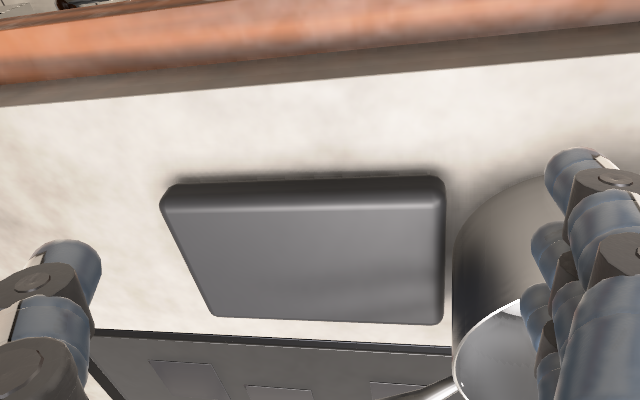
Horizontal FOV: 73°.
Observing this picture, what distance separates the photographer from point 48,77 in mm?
511

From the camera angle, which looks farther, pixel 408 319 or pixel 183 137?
pixel 408 319

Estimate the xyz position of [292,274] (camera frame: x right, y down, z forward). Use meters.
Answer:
(-0.031, 0.083, 0.484)

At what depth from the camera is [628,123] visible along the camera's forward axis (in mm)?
363

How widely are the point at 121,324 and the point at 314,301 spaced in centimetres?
37.6

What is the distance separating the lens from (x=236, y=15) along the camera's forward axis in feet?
1.410

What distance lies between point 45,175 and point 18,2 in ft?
3.923

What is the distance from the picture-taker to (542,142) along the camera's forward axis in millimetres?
386

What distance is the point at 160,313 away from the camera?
2.164ft

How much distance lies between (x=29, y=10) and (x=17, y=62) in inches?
39.80

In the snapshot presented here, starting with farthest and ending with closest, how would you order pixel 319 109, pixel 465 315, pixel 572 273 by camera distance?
1. pixel 319 109
2. pixel 465 315
3. pixel 572 273

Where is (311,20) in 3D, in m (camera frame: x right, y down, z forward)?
(-0.008, -0.175, 0.421)

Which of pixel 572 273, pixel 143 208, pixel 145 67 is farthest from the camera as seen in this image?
pixel 143 208

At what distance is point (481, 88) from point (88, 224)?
0.491 meters

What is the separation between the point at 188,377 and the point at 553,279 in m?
0.763

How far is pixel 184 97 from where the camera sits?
417mm

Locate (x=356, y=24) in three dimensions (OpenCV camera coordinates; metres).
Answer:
(0.035, -0.169, 0.417)

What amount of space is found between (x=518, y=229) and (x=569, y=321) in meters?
0.294

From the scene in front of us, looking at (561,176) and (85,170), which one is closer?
(561,176)

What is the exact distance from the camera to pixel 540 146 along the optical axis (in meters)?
0.389

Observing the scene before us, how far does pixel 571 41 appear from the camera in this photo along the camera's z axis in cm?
36.4

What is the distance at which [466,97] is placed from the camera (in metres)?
0.372

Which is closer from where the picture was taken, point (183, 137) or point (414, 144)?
point (414, 144)
